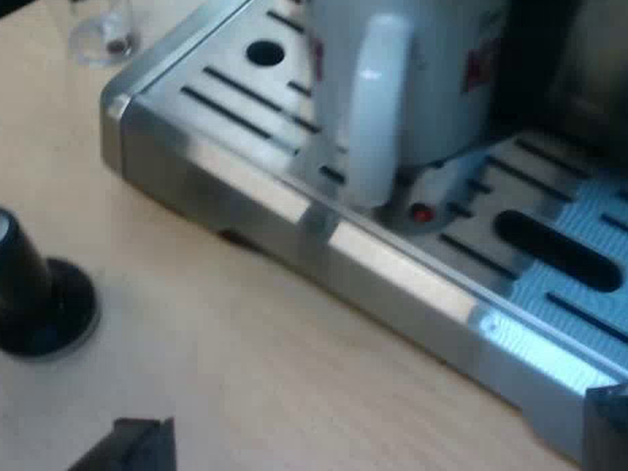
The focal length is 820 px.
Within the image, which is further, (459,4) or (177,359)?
(177,359)

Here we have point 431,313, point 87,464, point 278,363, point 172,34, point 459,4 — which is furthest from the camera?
point 172,34

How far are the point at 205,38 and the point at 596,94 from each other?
0.602 ft

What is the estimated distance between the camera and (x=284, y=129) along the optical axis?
37.0cm

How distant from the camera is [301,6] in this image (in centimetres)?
41.4

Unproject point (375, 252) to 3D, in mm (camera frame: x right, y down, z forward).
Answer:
(25, 7, 335)

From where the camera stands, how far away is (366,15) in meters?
0.29

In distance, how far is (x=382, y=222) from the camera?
340 mm

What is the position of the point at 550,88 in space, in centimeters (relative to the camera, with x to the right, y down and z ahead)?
(10.7, -6.6, 37.4)

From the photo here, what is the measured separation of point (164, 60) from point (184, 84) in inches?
0.86

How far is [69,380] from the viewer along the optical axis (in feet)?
1.19

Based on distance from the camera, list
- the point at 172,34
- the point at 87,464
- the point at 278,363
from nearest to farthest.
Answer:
the point at 87,464 → the point at 278,363 → the point at 172,34

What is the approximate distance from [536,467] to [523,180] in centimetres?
12.1

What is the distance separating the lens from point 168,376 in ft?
1.19

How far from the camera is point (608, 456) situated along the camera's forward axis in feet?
0.34

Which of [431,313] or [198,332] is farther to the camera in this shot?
[198,332]

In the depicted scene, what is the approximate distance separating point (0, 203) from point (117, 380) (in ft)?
0.39

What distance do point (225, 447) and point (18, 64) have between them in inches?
10.09

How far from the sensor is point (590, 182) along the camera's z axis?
13.79 inches

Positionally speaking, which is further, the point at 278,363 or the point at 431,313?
the point at 278,363

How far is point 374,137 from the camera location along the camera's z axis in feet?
0.92

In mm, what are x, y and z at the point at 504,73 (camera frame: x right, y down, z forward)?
(87, -74, 382)
